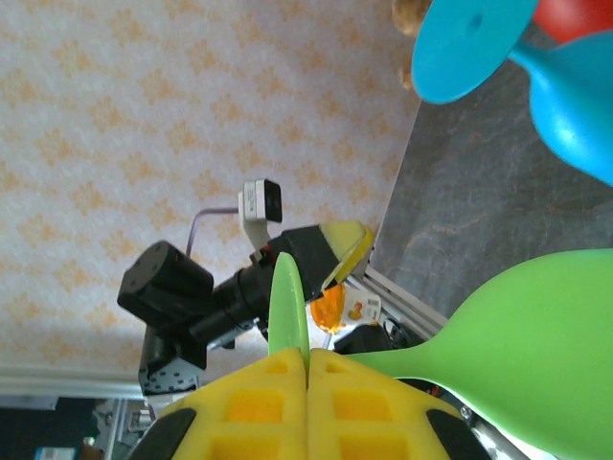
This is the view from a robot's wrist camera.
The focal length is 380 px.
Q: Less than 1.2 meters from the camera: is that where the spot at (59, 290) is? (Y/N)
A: Y
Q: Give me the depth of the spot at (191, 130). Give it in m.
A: 0.663 meters
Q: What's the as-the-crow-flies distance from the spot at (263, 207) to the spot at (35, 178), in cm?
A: 47.2 centimeters
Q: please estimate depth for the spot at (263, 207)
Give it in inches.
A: 14.0 inches
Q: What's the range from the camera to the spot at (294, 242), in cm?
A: 32.2 centimeters
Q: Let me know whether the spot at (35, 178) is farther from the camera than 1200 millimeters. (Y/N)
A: N
